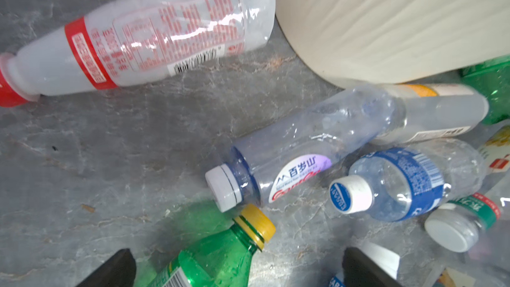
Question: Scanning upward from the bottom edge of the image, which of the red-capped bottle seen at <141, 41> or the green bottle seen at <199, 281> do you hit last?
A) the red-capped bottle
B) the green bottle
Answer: A

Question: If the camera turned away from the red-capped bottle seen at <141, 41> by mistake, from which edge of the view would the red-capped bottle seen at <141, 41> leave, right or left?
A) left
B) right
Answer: A

